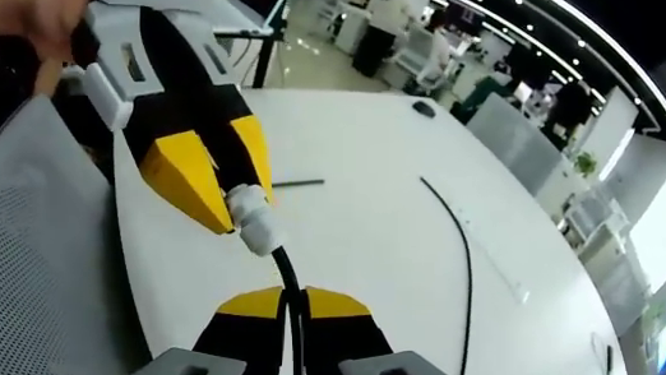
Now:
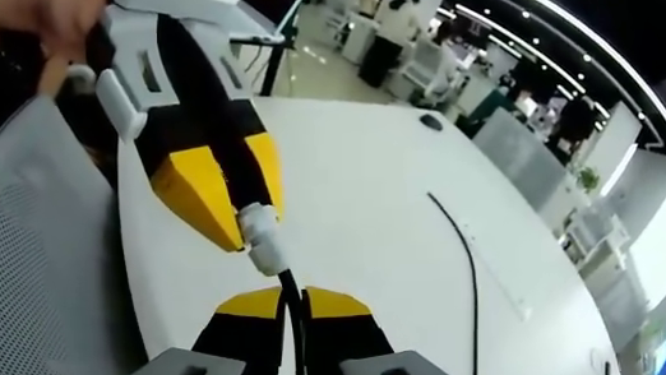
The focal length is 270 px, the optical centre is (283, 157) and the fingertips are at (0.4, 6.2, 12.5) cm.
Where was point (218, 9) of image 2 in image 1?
out of view
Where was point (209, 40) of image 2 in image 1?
[192, 28]
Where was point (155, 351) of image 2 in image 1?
[157, 348]
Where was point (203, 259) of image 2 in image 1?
[200, 254]
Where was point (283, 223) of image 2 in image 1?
[274, 207]
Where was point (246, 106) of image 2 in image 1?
[231, 90]
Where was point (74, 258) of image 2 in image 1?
[75, 254]
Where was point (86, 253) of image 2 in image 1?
[86, 251]
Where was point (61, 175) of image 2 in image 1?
[60, 173]
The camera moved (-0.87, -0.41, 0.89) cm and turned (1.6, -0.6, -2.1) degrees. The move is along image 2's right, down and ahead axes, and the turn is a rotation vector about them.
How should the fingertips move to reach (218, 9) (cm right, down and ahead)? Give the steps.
In image 1: out of view, so can't triangulate
Estimated depth ≈ 13.8 cm
Right of the camera ≈ -3.8 cm
Down from the camera ≈ -8.7 cm
Offset = (right, down, depth) - fingertips = (-3.8, -8.7, 13.8) - (0.4, 6.2, 12.5) = (-4.2, -14.9, 1.3) cm
Would the fingertips close on that exact spot? no
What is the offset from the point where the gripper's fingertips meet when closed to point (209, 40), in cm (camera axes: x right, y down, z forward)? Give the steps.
In image 1: (192, 28)
Lens distortion: too large to triangulate
Estimated depth ≈ 13.9 cm
Right of the camera ≈ -4.2 cm
Down from the camera ≈ -6.7 cm
Offset = (right, down, depth) - fingertips = (-4.2, -6.7, 13.9) - (0.4, 6.2, 12.5) = (-4.6, -12.9, 1.4) cm
Would the fingertips close on that exact spot? no
